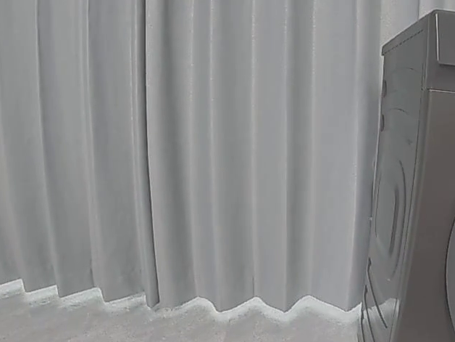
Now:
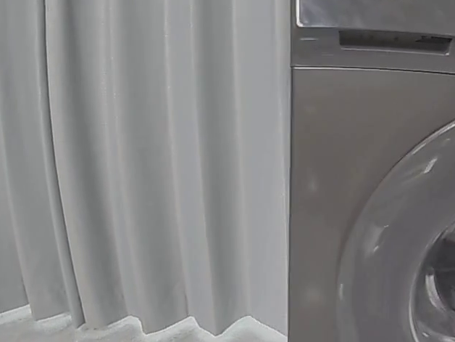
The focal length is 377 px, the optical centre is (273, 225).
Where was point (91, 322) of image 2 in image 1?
[165, 302]
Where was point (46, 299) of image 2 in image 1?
[117, 281]
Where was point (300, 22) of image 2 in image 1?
[439, 59]
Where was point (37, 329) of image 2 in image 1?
[107, 309]
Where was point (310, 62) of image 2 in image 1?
[440, 87]
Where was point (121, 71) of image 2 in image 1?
[216, 73]
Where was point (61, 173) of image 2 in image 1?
[153, 161]
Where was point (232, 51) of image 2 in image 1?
[313, 63]
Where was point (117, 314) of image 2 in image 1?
[187, 295]
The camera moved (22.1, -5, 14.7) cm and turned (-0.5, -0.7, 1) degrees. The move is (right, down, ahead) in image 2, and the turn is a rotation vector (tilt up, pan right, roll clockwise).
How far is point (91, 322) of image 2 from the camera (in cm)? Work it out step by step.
In image 1: (165, 302)
Lens distortion: too large to triangulate
Estimated depth ≈ 107.8 cm
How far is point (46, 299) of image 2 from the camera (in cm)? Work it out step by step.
In image 1: (117, 281)
Lens distortion: too large to triangulate
Estimated depth ≈ 108.6 cm
